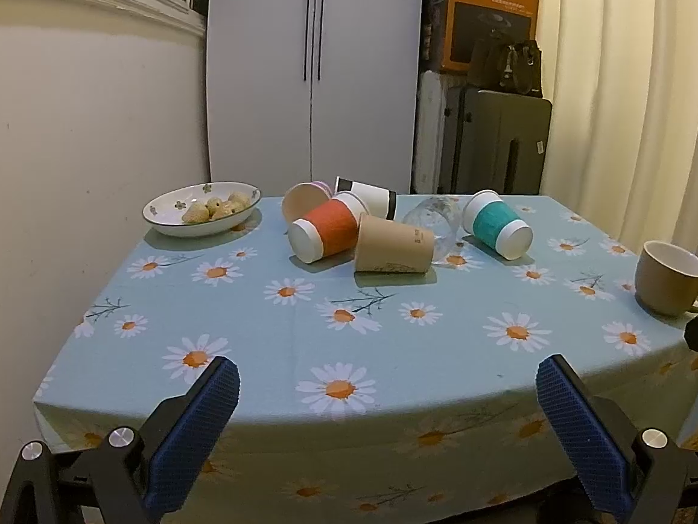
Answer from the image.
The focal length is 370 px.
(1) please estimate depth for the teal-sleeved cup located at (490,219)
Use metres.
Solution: 0.501 m
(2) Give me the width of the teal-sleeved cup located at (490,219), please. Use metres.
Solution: 0.062 m
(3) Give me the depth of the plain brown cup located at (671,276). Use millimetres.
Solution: 351 mm
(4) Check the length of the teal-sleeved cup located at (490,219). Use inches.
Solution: 4.3 in
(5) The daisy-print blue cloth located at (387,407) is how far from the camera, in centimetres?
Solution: 26.8 cm
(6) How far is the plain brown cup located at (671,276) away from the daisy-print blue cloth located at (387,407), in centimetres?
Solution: 35.8 cm
